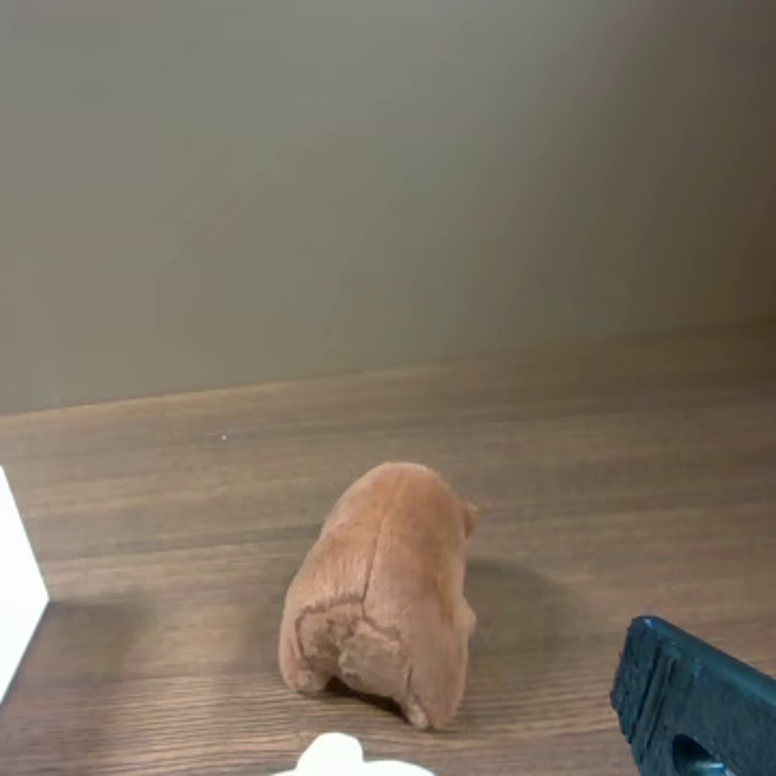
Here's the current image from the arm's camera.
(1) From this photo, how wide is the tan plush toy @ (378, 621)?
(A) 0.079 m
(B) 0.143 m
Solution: (A) 0.079 m
